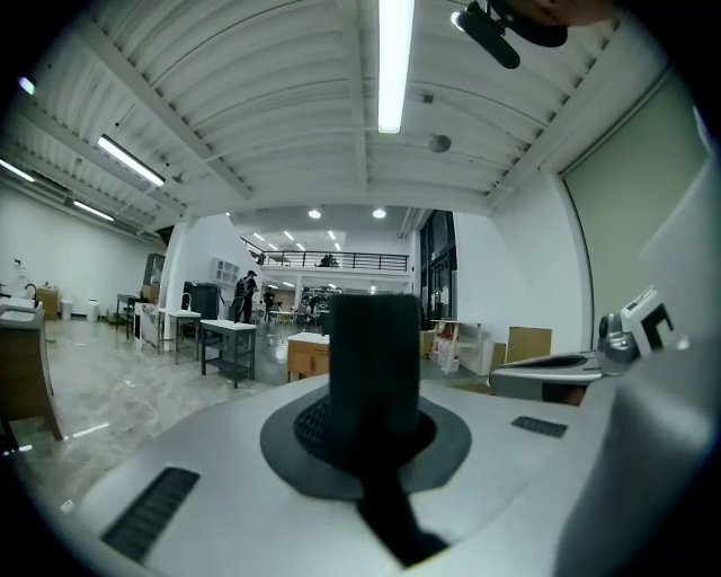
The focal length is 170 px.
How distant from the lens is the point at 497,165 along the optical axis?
4.894 ft

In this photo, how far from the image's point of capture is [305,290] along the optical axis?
5.826 meters

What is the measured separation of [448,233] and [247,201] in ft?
15.460

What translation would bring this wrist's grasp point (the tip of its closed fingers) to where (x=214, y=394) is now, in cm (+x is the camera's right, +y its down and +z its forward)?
(-165.7, 116.7, 128.7)

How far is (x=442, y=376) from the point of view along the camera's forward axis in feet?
6.620

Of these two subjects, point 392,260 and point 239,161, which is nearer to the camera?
point 239,161

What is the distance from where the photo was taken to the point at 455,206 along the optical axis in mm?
2176

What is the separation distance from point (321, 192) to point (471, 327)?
3.234m

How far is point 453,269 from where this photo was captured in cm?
416.8

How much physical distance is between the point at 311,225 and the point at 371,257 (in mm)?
2327

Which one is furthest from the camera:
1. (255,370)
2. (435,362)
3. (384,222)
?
(384,222)

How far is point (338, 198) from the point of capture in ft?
7.460

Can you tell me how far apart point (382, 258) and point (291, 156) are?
4614 millimetres

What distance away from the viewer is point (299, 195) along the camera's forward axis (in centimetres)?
223.4

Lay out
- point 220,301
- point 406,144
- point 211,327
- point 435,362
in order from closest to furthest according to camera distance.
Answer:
1. point 406,144
2. point 211,327
3. point 435,362
4. point 220,301

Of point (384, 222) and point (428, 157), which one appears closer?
point (428, 157)

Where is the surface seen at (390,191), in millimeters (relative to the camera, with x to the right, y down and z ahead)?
(427, -1357, 2182)

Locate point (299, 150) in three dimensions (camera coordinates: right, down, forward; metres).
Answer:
(-0.722, -1.642, 1.649)

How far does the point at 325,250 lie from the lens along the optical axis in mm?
5845

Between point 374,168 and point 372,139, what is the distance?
0.452 meters

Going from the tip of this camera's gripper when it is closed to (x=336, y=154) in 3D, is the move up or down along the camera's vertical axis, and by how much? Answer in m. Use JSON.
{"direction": "up", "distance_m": 1.649}

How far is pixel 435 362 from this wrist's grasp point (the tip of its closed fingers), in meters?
3.125

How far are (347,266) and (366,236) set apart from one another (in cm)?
129.4

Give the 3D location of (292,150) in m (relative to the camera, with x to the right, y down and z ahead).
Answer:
(-0.804, -1.643, 1.635)

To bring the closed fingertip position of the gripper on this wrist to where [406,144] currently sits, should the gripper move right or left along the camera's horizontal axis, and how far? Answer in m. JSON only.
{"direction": "right", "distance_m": 0.502}

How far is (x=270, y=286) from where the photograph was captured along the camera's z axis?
5671 millimetres

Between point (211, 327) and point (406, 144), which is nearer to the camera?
point (406, 144)
